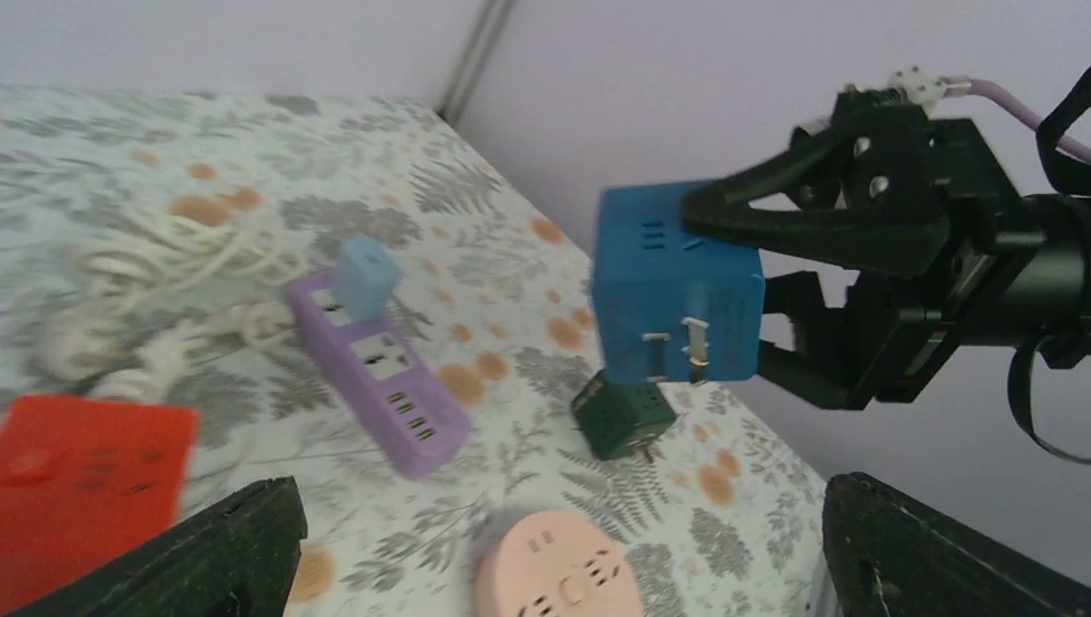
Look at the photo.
> In this image, is the purple power strip narrower than 2.2 cm? (yes/no)
No.
> Width across the cube near (366,273), please. (Unit: cm) Leave out the unit.
4.1
> Actual length of the purple power strip, please. (Unit: cm) Leave out the unit.
16.1
> What's the depth to the cube near (366,273), in cm? Leave out the unit.
36.4
> Which is the closer of the two, the floral table cover or the purple power strip?
purple power strip
